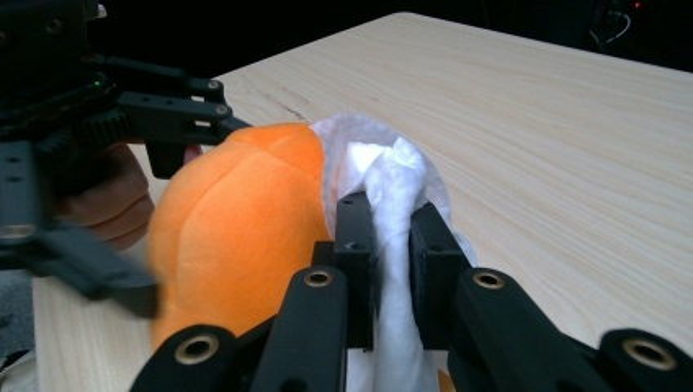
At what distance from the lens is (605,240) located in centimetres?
22.5

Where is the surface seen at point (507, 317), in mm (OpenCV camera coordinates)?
(26, 20, 57)

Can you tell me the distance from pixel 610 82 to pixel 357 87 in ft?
0.894

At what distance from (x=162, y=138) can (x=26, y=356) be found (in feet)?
0.846

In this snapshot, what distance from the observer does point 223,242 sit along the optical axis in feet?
0.315

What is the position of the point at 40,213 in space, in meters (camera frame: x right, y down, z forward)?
(-0.101, 0.006, 0.116)

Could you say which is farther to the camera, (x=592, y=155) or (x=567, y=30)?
(x=567, y=30)

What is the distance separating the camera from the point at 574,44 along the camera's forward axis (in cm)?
137.7

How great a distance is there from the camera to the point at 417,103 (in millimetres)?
384

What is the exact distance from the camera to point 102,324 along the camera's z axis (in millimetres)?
222

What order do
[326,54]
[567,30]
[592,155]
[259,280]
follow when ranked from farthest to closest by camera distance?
[567,30] > [326,54] > [592,155] > [259,280]

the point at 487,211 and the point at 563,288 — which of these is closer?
the point at 563,288

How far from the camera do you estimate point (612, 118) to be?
32.3 centimetres

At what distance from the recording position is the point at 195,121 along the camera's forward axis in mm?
175

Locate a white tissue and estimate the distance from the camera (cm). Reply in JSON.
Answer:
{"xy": [384, 164], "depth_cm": 10.6}

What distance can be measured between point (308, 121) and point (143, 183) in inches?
8.46

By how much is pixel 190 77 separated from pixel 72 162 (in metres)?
0.071

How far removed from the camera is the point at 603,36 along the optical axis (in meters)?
1.418
